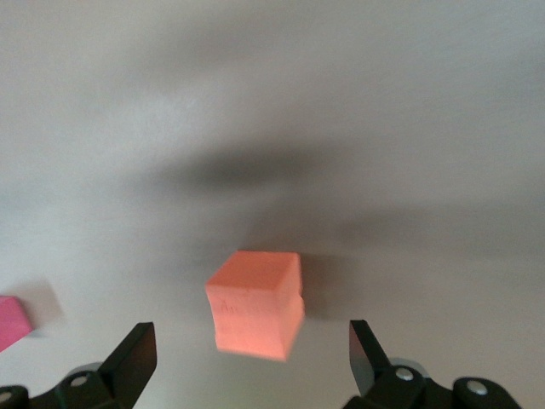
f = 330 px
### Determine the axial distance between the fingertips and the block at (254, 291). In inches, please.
2.5 inches.

